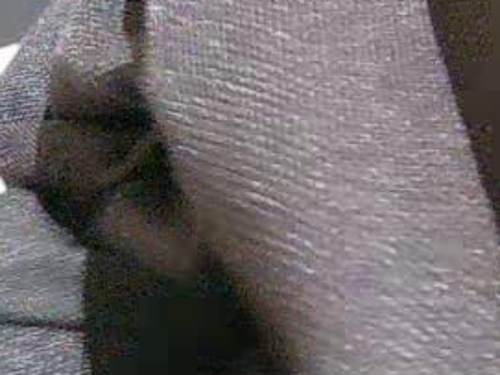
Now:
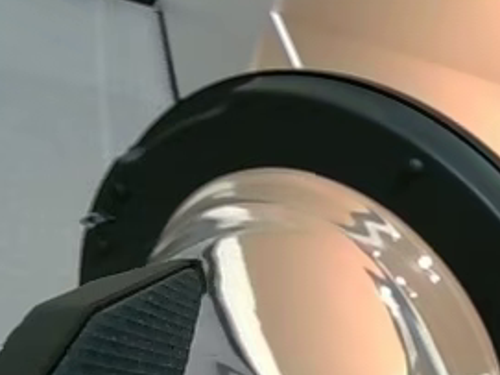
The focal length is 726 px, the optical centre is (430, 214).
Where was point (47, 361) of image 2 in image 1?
on the gripper
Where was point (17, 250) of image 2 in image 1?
out of view
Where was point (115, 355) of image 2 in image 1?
on the gripper
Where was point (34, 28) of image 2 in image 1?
out of view
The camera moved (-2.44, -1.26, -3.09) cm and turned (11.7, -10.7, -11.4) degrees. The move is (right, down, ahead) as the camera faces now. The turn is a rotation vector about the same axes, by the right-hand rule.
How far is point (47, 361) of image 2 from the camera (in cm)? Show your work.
In image 1: it moves with the camera, so can't triangulate
Estimated depth ≈ 7.6 cm
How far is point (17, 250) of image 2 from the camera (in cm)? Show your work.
In image 1: out of view, so can't triangulate
Estimated depth ≈ 99.0 cm
